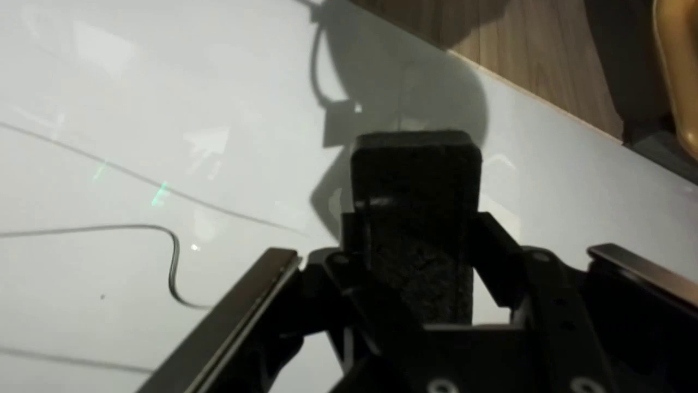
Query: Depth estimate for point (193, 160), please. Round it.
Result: 34 cm
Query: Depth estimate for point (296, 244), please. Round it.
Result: 34 cm
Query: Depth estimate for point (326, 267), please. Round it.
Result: 12 cm
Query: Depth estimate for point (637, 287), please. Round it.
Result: 11 cm
